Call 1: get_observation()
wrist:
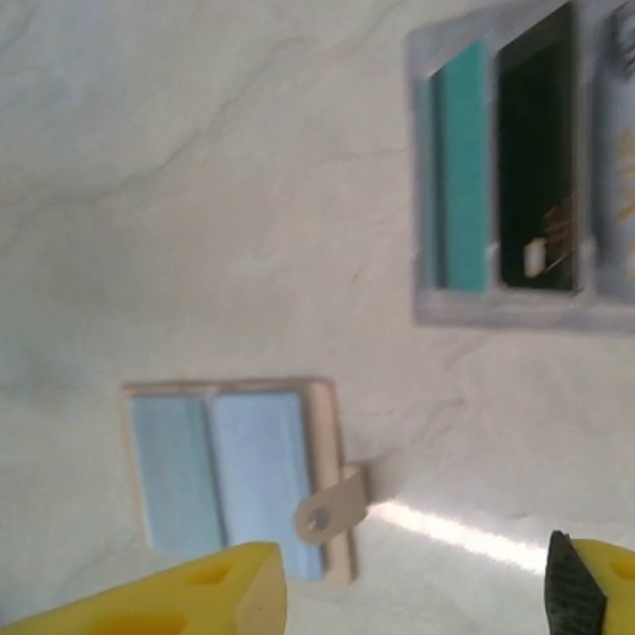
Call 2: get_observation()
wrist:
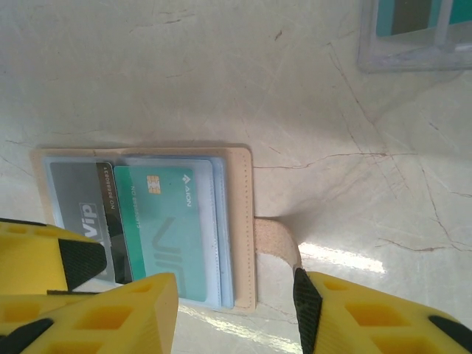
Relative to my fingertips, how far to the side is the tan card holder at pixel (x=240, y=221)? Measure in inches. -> right 0.1
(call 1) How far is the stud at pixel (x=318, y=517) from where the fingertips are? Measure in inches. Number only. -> 7.9
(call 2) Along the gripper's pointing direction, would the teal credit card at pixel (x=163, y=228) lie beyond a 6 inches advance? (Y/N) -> N
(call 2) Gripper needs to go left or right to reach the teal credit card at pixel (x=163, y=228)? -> left
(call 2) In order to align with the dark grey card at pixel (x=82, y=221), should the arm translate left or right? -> left
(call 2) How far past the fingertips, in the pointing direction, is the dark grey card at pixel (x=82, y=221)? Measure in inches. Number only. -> 3.7
